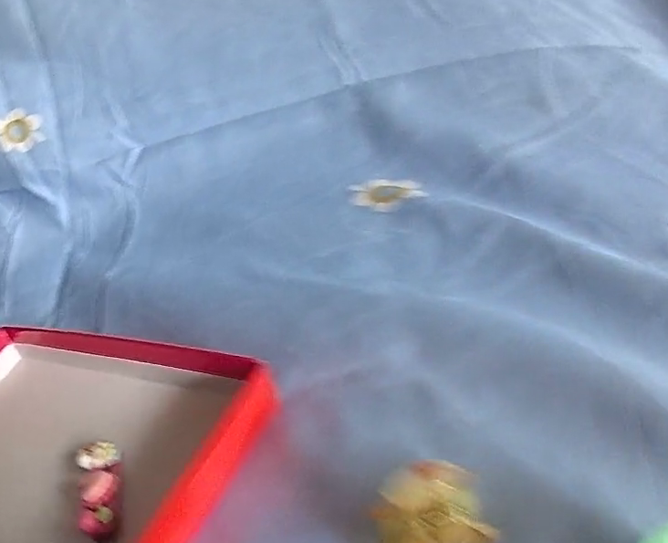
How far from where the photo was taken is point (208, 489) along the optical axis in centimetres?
20.3

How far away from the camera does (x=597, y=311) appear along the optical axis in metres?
0.235

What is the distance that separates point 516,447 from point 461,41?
31.9cm

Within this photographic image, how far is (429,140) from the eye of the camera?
0.383 meters

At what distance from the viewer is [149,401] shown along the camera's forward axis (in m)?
0.269

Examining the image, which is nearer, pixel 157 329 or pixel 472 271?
pixel 472 271

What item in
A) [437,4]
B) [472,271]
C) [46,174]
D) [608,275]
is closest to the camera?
[608,275]

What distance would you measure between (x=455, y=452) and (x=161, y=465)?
5.08 inches

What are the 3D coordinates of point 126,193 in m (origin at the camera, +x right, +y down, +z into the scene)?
(-0.167, -0.071, 0.446)

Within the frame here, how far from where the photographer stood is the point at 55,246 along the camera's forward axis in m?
0.446

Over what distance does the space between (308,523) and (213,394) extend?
91mm

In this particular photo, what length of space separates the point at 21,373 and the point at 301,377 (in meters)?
0.197

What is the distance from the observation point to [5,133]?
43.7 cm

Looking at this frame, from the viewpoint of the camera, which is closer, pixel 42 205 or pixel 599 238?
pixel 599 238

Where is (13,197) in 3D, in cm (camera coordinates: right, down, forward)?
(-28.1, -8.2, 45.2)

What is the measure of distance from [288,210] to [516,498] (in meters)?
0.246

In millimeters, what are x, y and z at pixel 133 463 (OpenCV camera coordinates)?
(-92, 87, 236)

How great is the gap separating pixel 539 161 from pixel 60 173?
37.5cm

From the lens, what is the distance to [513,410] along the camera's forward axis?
0.674ft

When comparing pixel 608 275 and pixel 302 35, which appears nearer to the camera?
pixel 608 275

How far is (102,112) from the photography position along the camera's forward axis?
45.0 centimetres

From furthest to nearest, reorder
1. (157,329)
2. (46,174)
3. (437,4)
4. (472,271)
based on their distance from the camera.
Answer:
(46,174) → (437,4) → (157,329) → (472,271)

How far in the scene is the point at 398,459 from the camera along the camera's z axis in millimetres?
206
